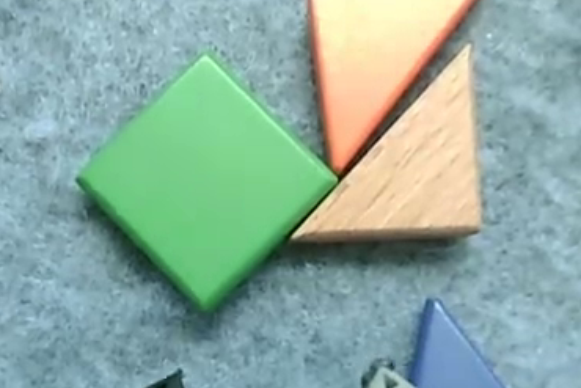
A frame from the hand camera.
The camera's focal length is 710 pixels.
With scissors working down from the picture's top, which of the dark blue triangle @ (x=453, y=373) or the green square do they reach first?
The green square

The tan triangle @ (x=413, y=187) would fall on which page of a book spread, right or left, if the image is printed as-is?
Right

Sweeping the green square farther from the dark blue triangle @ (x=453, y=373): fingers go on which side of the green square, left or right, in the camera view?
Right

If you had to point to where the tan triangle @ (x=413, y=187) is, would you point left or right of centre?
Right

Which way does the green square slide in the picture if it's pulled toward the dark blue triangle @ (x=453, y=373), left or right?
Right

